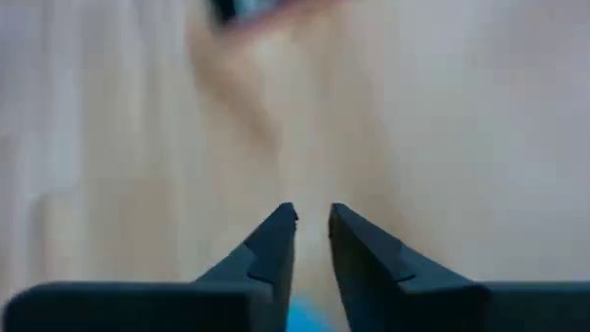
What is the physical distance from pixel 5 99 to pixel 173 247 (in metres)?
0.22

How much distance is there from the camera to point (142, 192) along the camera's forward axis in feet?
0.64

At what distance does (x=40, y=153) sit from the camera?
0.764 feet

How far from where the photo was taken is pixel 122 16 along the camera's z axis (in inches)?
9.40

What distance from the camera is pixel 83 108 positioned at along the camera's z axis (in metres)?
0.23

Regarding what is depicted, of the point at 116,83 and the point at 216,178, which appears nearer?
the point at 216,178

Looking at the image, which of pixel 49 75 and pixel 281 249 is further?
pixel 49 75

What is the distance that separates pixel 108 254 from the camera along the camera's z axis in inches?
7.53

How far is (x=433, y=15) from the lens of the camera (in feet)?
0.53

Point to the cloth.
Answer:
(305, 326)

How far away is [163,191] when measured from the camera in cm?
18.9

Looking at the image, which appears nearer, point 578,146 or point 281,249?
point 281,249

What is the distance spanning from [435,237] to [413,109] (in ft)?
0.20

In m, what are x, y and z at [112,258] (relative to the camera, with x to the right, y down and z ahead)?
(-0.111, 0.056, 0.190)

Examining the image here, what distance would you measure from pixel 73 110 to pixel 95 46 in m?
0.05

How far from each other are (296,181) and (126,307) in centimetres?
13.1

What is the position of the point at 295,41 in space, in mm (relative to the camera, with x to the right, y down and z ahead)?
(0, -72, 184)

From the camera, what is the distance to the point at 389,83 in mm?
160
